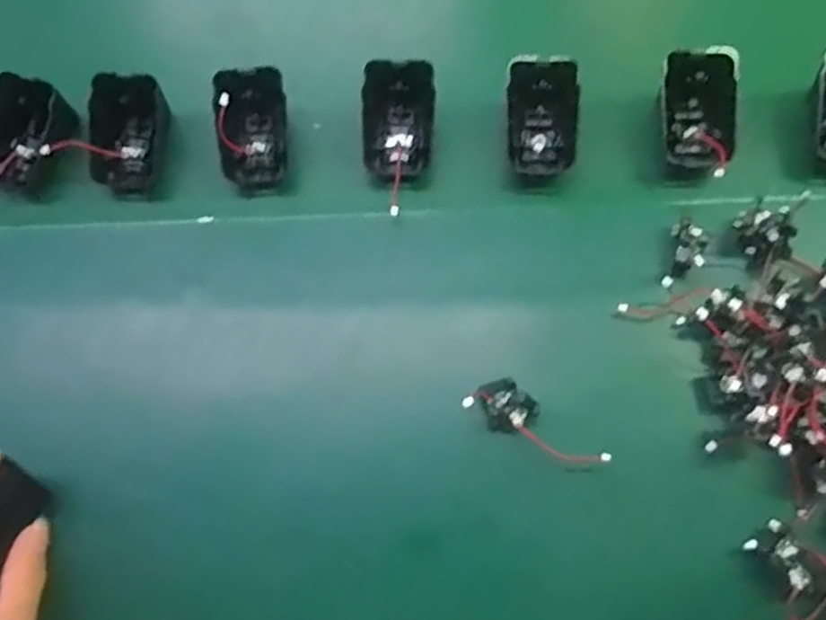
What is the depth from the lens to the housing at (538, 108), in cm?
45.1
